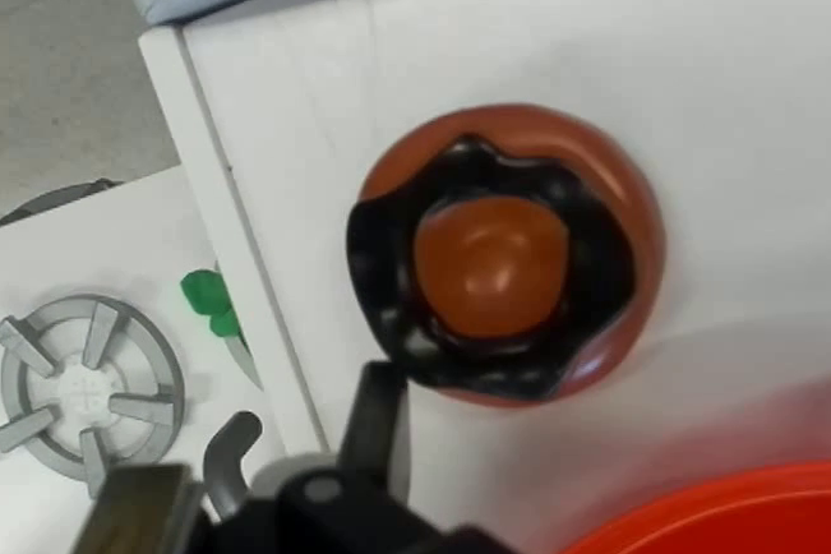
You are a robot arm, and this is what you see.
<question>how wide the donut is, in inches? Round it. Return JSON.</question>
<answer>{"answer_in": 2}</answer>
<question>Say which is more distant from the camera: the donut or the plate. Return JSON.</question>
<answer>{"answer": "plate"}</answer>
